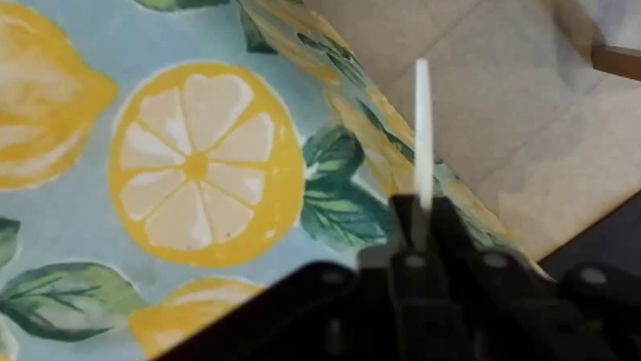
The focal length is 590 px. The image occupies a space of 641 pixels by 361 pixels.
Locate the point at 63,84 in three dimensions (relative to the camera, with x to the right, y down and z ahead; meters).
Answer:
(-0.090, -0.034, 0.206)

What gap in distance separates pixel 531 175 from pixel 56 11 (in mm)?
921

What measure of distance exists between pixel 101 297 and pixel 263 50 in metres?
0.116

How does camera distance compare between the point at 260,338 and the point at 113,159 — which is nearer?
the point at 260,338

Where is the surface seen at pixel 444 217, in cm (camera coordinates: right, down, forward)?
(3.2, 0.9, 15.3)

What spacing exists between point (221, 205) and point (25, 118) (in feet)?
0.250

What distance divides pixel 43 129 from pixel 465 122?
2.754 ft

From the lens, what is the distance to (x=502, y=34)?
92.7cm

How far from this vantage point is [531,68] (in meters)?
0.944

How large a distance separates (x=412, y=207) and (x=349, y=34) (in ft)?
2.653

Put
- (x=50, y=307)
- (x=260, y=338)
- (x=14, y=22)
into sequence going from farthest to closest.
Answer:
1. (x=50, y=307)
2. (x=14, y=22)
3. (x=260, y=338)

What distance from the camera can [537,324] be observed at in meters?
0.099

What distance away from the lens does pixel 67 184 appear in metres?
0.217

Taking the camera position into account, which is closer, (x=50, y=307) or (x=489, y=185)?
(x=50, y=307)

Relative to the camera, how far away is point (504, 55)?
93.7 cm

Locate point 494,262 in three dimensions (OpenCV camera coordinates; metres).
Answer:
(0.038, 0.018, 0.128)

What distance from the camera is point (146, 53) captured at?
20.4cm

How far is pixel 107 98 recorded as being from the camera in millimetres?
208

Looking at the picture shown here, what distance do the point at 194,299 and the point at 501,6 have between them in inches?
32.36

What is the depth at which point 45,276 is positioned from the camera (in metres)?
0.229

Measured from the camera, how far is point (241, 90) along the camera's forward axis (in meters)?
0.209

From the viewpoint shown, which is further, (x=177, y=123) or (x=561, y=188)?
(x=561, y=188)

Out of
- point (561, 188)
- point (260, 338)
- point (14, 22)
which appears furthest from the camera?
point (561, 188)
